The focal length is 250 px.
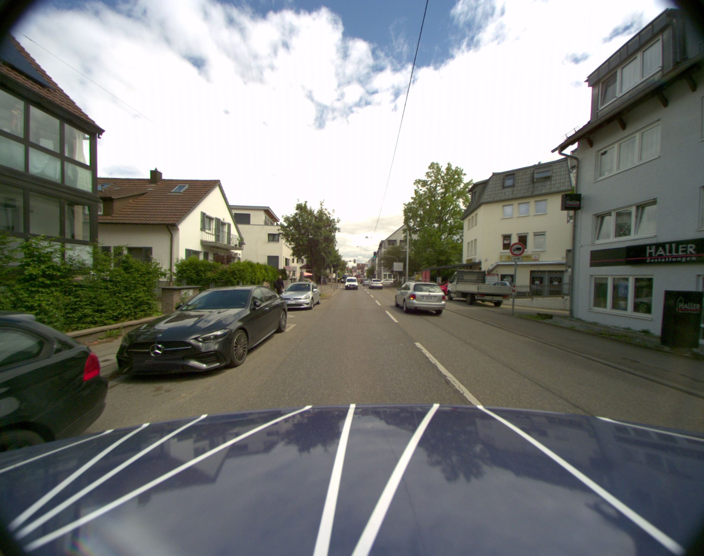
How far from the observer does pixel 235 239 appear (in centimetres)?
2235

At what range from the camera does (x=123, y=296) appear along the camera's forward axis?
22.5 ft

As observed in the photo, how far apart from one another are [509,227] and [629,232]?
14894 mm

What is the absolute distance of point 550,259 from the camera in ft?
70.0

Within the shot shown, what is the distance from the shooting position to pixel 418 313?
10.3 m

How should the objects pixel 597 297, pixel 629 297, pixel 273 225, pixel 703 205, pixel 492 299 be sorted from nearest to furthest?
pixel 703 205, pixel 629 297, pixel 597 297, pixel 492 299, pixel 273 225

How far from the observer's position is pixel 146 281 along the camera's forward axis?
7.59 m

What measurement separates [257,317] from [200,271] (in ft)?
31.2

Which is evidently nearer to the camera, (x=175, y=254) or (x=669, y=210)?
(x=669, y=210)

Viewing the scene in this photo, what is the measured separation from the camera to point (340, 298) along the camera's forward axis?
2101 cm

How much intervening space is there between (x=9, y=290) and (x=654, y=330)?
1690 centimetres

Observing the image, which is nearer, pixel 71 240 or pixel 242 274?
pixel 71 240

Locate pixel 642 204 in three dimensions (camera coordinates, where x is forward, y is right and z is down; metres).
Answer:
(8.65, 10.12, -2.65)

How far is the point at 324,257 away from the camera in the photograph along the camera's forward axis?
19.4 metres

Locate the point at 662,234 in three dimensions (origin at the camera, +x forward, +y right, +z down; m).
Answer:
(8.05, 10.05, -1.51)

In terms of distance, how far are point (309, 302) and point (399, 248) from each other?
112 feet

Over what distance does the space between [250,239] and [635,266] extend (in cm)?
3152

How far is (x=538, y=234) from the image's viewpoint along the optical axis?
866 inches

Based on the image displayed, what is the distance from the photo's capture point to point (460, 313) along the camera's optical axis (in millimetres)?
12593

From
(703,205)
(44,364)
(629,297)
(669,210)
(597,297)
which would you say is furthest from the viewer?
(597,297)

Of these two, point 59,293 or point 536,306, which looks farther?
point 536,306

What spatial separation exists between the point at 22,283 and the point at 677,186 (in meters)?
17.3

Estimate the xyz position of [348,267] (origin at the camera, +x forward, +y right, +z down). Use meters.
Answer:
(72.53, -1.50, -3.82)
